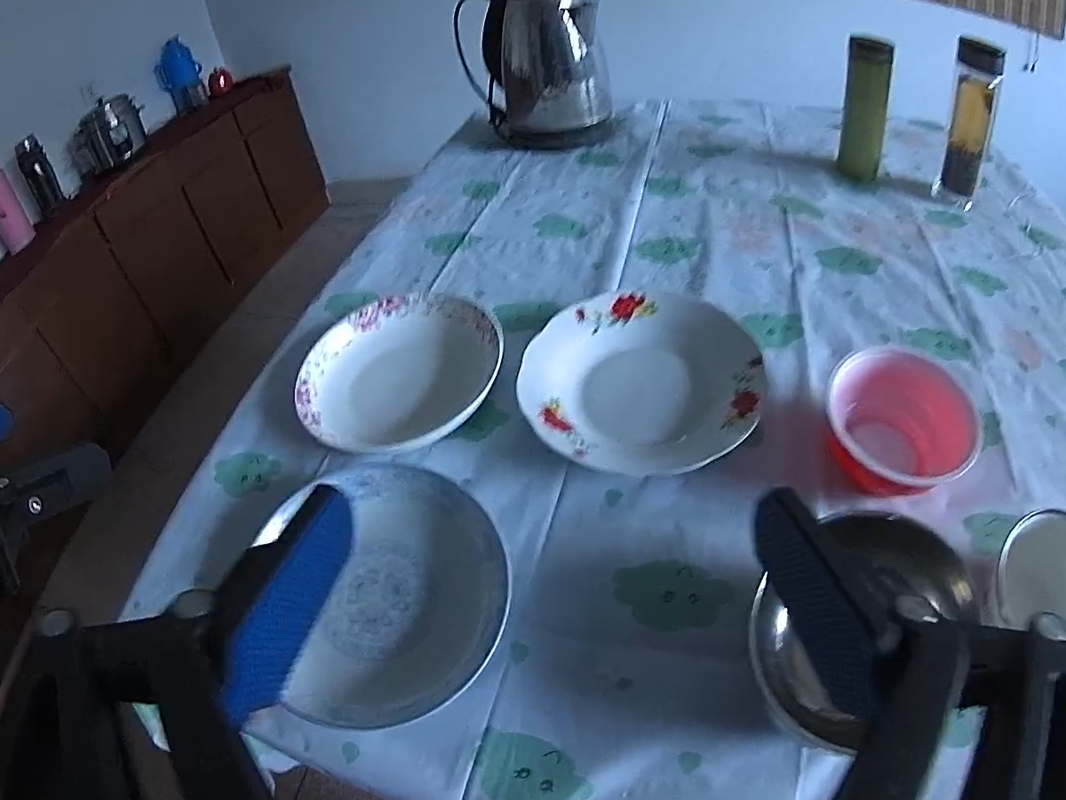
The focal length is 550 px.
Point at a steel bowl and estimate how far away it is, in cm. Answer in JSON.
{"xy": [927, 556], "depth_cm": 21.5}
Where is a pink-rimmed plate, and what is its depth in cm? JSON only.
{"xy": [399, 382], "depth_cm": 43.8}
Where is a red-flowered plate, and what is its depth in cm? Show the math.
Location: (643, 396)
Opposite edges: (515, 381), (765, 386)
Size in the image = sqrt((765 - 515)^2 + (386 - 381)^2) = 250 px
Physical size ≈ 17.5 cm
Distance = focal length * physical size / size in the image = 550 * 17.5 / 250 = 38.5 cm
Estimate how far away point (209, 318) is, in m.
1.896
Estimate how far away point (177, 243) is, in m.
1.697
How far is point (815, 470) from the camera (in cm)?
32.7
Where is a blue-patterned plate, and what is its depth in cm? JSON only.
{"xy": [412, 600], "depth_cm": 29.4}
